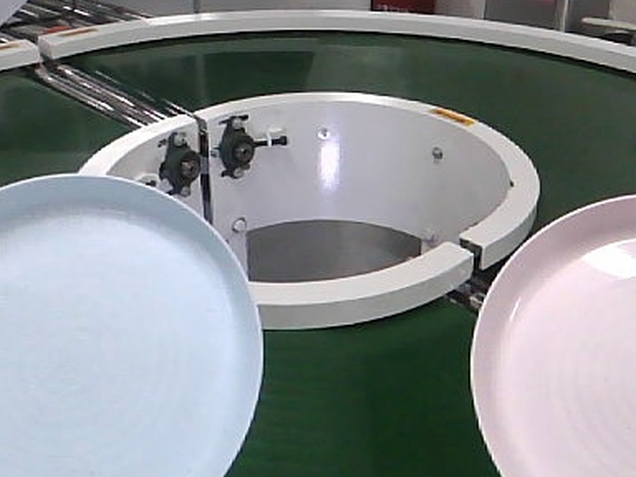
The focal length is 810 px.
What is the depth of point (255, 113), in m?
1.345
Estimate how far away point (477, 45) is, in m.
1.765
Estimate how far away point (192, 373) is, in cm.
41.1
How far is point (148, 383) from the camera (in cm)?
40.6
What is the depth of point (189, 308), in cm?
42.6
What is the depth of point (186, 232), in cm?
43.3
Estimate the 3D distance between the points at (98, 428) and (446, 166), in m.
0.971
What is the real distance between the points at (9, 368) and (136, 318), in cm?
6.5
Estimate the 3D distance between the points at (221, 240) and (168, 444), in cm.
10.4
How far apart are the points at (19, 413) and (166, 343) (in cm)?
7.7
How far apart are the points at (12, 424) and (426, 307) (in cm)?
55.8
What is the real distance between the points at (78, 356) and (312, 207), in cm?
104.7
